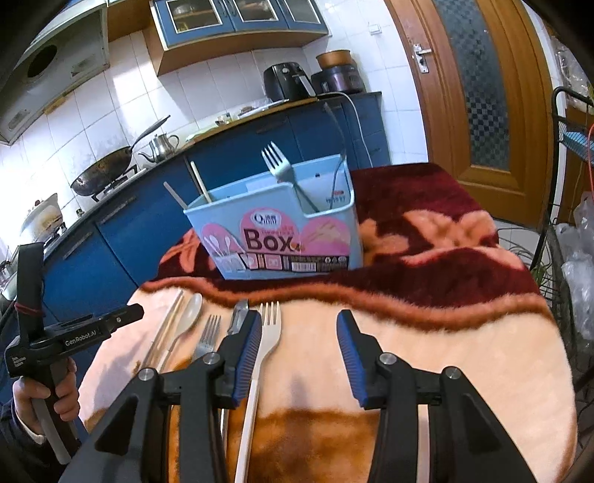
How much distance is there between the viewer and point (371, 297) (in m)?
0.20

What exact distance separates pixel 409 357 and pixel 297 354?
8.8cm

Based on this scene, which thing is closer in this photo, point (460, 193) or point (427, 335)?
point (427, 335)

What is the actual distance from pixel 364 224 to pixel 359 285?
111 millimetres

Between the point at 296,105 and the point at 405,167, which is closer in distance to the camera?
the point at 405,167

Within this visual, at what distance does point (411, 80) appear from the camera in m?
0.91

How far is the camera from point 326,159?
0.745 ft

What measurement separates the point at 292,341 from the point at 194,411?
14.0cm

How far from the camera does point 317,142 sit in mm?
977

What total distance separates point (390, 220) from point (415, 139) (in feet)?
4.26

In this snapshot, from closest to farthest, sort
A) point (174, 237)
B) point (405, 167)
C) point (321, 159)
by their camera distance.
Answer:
1. point (321, 159)
2. point (405, 167)
3. point (174, 237)

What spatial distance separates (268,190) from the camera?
0.20m

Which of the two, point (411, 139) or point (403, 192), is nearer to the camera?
point (403, 192)

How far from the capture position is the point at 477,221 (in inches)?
8.79

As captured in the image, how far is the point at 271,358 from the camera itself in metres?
0.18

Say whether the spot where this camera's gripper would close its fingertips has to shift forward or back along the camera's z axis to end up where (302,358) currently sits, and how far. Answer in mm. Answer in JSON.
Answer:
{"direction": "forward", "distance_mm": 40}

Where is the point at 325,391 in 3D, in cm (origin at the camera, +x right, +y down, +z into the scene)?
(2.0, 9.5, 14.2)

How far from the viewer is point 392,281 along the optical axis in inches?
7.87

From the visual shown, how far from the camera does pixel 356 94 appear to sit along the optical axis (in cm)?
102.7

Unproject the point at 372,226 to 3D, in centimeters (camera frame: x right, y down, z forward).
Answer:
(9.7, -4.1, 28.4)

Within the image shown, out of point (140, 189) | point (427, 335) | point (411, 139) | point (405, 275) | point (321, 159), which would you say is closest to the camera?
point (427, 335)

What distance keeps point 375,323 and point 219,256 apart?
0.643 feet

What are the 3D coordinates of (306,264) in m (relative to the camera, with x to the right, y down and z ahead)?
(0.010, 0.007, 0.244)

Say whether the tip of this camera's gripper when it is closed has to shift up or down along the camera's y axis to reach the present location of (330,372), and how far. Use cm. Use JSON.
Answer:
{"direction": "down", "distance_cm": 4.8}

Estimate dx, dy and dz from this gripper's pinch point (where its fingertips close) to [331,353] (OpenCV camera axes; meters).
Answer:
(0.025, 0.038, 0.036)

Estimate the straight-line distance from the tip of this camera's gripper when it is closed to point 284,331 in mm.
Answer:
74

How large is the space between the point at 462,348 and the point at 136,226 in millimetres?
834
